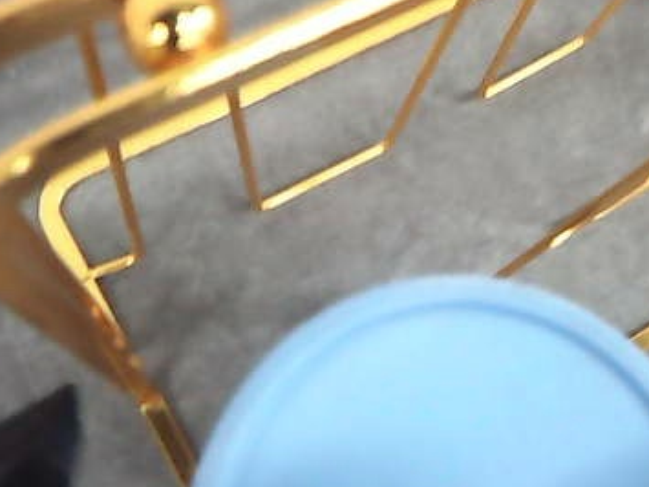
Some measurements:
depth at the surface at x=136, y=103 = 3.2 inches.
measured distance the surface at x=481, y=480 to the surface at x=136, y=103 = 2.0 inches.
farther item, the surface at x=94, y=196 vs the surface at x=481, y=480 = The surface at x=94, y=196.
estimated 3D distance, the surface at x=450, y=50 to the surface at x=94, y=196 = 4.8 inches.
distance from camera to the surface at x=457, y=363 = 3.6 inches.
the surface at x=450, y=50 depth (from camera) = 10.7 inches.
